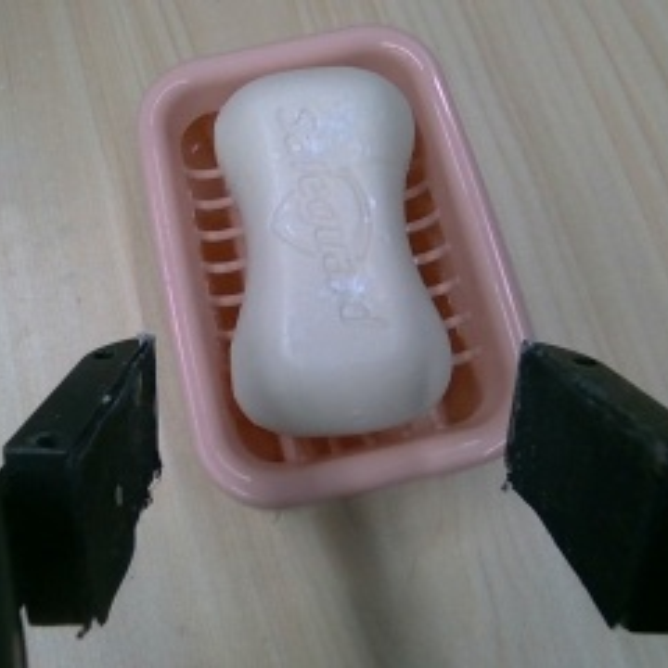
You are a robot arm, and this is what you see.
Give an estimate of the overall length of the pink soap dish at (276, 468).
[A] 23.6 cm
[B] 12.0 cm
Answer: B
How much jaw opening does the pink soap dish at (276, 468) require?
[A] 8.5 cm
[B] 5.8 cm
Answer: A
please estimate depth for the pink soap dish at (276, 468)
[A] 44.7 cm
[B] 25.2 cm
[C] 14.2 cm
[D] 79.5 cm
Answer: C
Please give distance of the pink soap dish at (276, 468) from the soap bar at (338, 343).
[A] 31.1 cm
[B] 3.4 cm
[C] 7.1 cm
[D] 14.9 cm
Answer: B
